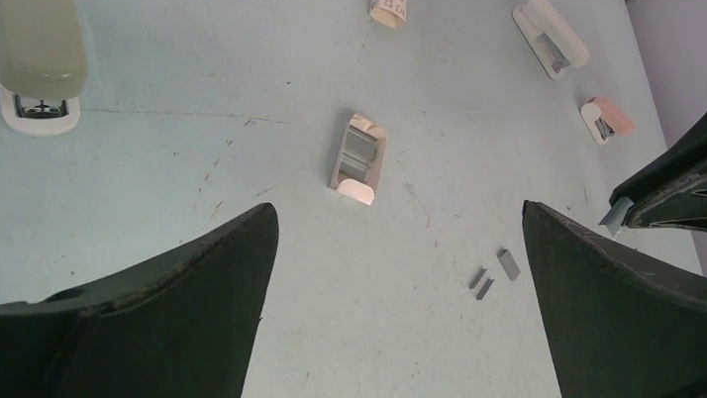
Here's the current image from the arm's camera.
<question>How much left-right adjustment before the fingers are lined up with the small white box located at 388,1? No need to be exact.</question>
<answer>Approximately 11 mm left.</answer>
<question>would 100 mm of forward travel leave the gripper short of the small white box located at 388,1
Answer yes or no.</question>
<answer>yes</answer>
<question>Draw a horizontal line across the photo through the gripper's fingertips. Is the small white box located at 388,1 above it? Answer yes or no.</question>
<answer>Yes.</answer>
